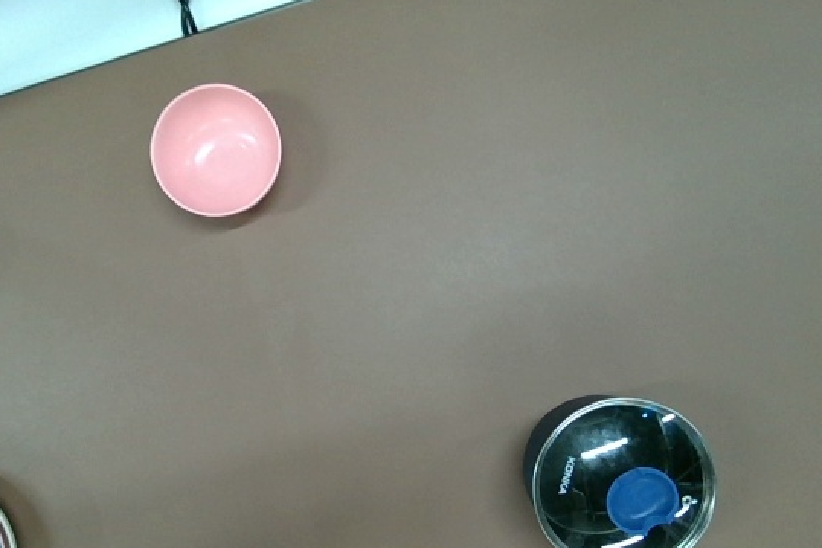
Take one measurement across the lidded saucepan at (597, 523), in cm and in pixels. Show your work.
Real span ≈ 15.5 cm
Edge pixels: (536, 511), (696, 543)
Span in the image = √((696 − 536)² + (543 − 511)²) = 163 px
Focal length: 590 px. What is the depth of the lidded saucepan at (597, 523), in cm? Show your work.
Depth = focal length × real span ÷ span in the image = 590 × 15.5 ÷ 163 = 56.1 cm
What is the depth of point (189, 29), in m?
0.651
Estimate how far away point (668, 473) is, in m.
0.555
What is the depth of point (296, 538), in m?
0.664
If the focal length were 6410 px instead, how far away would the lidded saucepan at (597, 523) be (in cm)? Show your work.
Depth = focal length × real span ÷ span in the image = 6410 × 15.5 ÷ 163 = 609.5 cm
